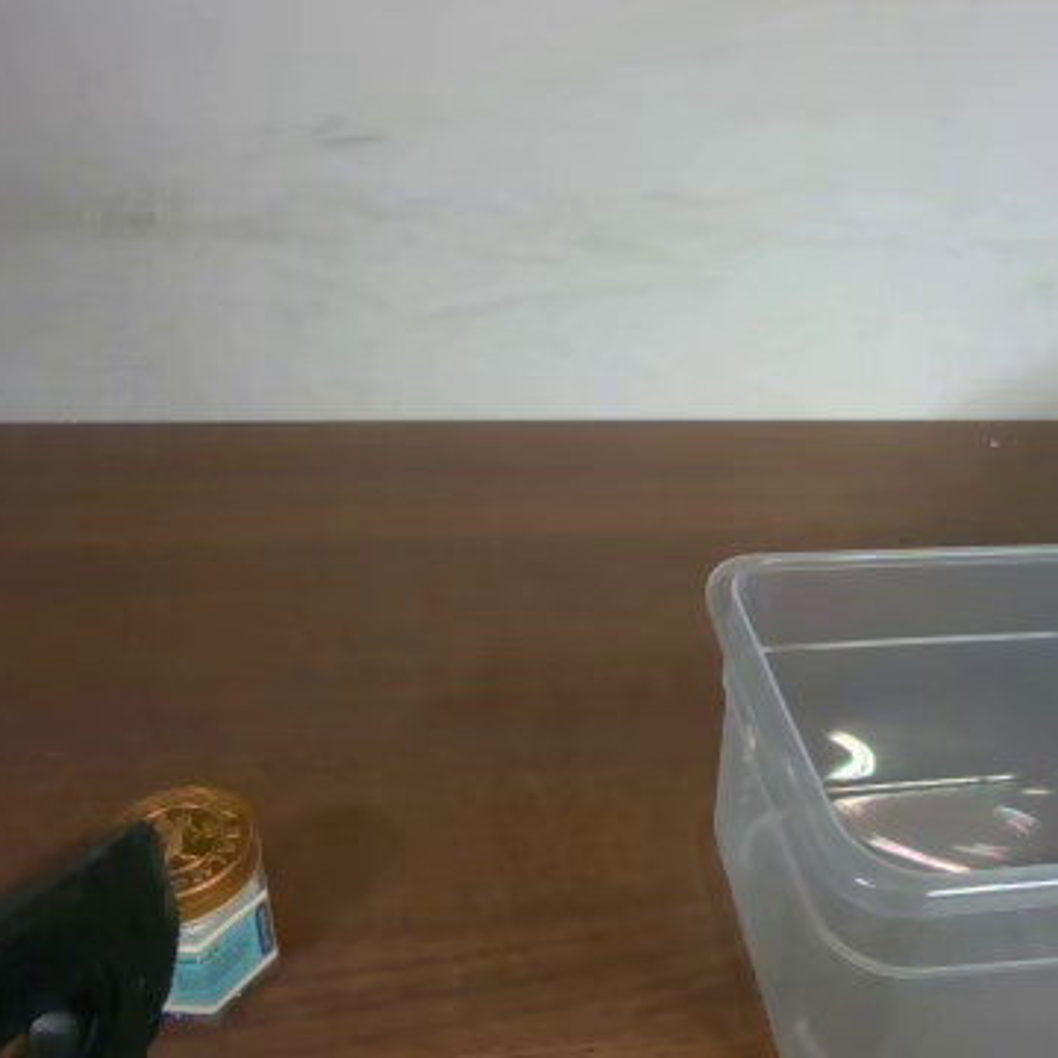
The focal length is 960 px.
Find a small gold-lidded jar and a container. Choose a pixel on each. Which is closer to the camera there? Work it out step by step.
Small gold-lidded jar: at (201, 818), depth ≈ 24.9 cm
Container: at (988, 695), depth ≈ 33.2 cm
Comparison: 24.9 < 33.2
Answer: small gold-lidded jar
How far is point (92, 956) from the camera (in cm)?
8.1
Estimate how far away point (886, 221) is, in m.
0.611
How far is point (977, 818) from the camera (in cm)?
34.2
